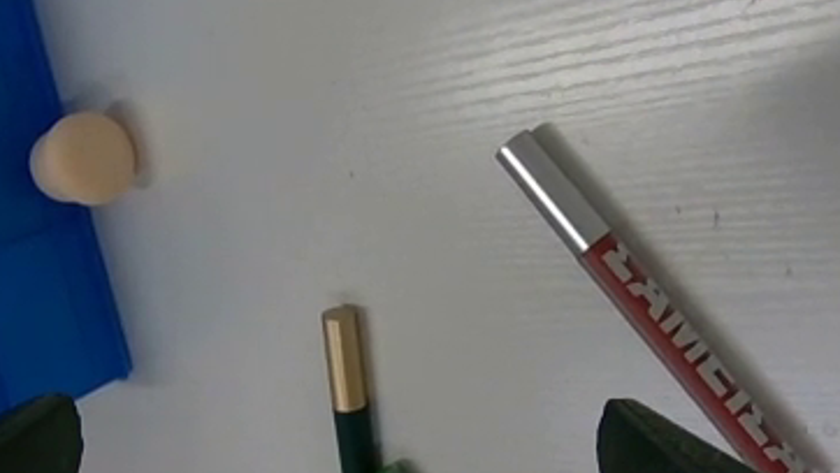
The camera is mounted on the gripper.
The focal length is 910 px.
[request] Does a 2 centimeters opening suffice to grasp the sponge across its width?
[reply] no
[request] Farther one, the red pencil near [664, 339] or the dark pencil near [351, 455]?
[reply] The dark pencil.
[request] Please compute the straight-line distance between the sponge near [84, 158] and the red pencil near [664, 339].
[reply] Estimated: 25.3 centimeters.
